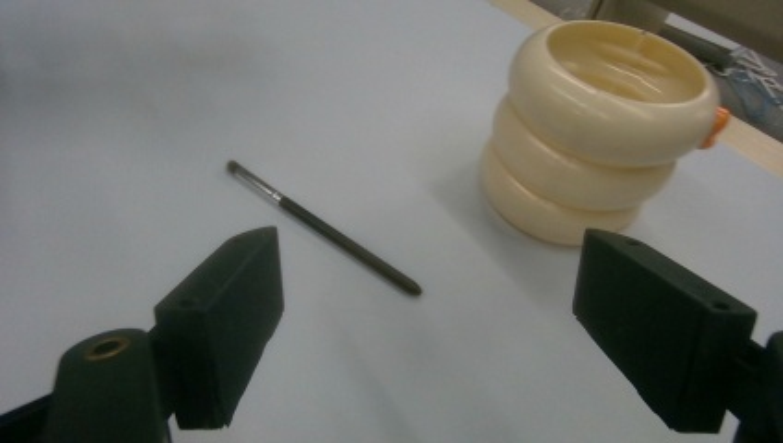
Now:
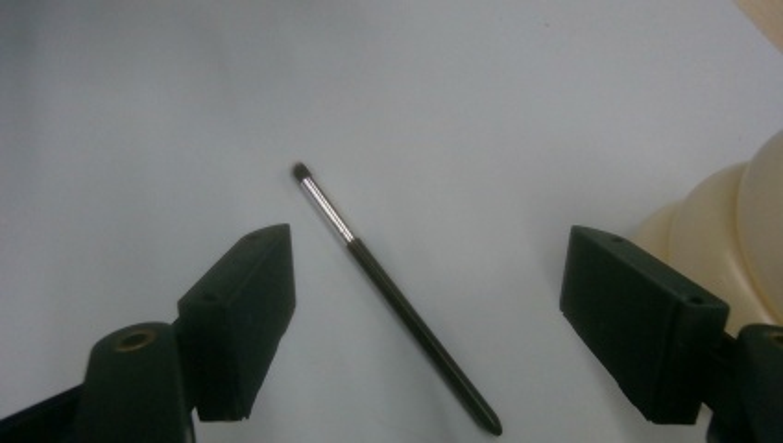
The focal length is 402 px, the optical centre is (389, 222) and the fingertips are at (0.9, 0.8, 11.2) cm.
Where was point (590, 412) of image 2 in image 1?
[484, 268]
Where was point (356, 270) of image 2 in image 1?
[291, 220]
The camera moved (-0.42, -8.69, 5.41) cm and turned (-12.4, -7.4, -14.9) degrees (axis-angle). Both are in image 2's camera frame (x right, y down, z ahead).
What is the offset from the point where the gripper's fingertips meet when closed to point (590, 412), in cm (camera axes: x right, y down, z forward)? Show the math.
Match in image 1: (484, 268)
Lens distortion: small
With the camera's turn undone = (484, 268) rotated by (12.4, 7.4, 14.9) degrees = (535, 212)
Parallax in y = 212 - 412 = -200 px
Pixels from centre = 212 - 222 = -10 px
Depth = (focal length × move down - pixels from centre × move ahead) / parallax = (402 × (-8.69) - (-10) × 5.41) / (-200) = (-3493.38 - (-54.1)) / (-200) = -3439.28 / (-200) = 17.2 cm
Right of the camera = (x - centre x) × depth / focal length = (590 - 389) × 17.2 / 402 = 8.6 cm
Down from the camera = (y - centre y) × depth / focal length = (412 - 222) × 17.2 / 402 = 8.1 cm
Offset = (right, down, depth) - fingertips = (8.6, 8.1, 17.2) - (0.9, 0.8, 11.2) = (7.7, 7.3, 6.0) cm
Is that point where the fingertips would close? no
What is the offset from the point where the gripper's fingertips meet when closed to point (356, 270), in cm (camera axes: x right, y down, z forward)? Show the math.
Match in image 1: (291, 220)
Lens distortion: small
With the camera's turn undone = (291, 220) rotated by (12.4, 7.4, 14.9) degrees = (357, 114)
Parallax in y = 114 - 270 = -156 px
Pixels from centre = 114 - 222 = -108 px
Depth = (focal length × move down - pixels from centre × move ahead) / parallax = (402 × (-8.69) - (-108) × 5.41) / (-156) = (-3493.38 - (-584.28)) / (-156) = -2909.1 / (-156) = 18.6 cm
Right of the camera = (x - centre x) × depth / focal length = (356 - 389) × 18.6 / 402 = -1.5 cm
Down from the camera = (y - centre y) × depth / focal length = (270 - 222) × 18.6 / 402 = 2.2 cm
Offset = (right, down, depth) - fingertips = (-1.5, 2.2, 18.6) - (0.9, 0.8, 11.2) = (-2.4, 1.4, 7.4) cm
Is that point where the fingertips would close? no
